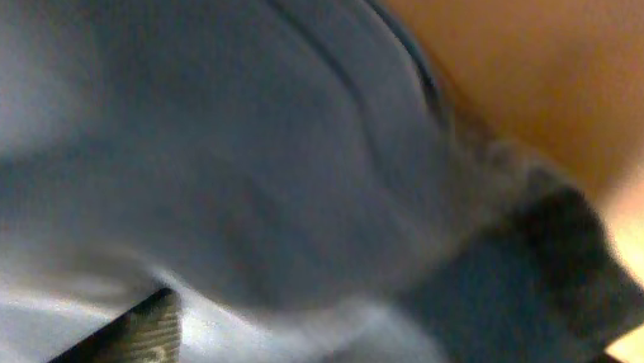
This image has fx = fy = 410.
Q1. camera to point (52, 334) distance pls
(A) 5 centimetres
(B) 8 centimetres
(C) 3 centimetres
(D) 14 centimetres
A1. D

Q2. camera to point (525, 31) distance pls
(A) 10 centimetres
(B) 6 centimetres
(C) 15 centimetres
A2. B

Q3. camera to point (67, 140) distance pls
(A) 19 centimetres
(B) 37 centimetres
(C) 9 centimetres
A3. C

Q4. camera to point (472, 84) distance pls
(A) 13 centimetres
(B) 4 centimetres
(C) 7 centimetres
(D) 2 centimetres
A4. C

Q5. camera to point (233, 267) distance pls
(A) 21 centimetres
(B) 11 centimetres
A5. B

